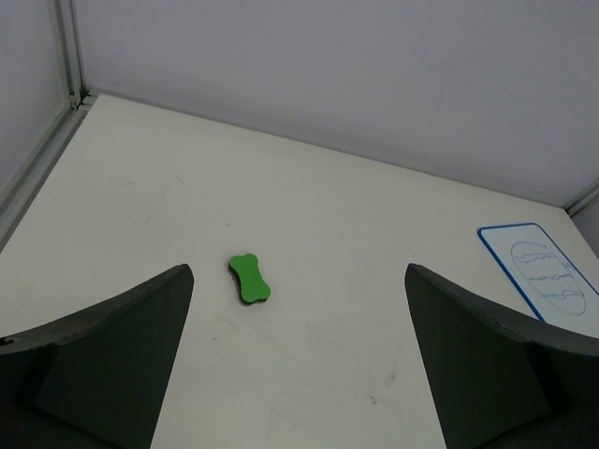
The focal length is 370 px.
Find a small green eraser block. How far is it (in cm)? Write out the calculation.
Location: (255, 290)
Edges: (236, 283), (261, 274)
Size in pixels = √((261 − 236)² + (283 − 274)²) = 27 px
Physical size ≈ 3.5 cm
Depth = focal length × physical size ÷ size in pixels = 370 × 3.5 ÷ 27 = 48.0 cm
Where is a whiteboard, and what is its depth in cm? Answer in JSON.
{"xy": [556, 290], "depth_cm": 70.8}
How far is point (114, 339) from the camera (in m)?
0.089
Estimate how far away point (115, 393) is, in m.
0.090
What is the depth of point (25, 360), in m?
0.061
